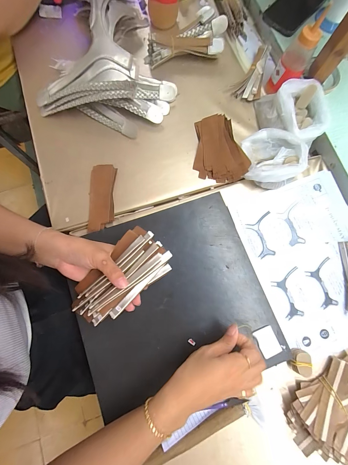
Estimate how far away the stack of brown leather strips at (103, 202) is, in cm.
40.5
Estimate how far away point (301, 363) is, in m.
0.336
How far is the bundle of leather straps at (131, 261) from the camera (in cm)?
31.3
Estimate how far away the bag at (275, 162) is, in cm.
41.2
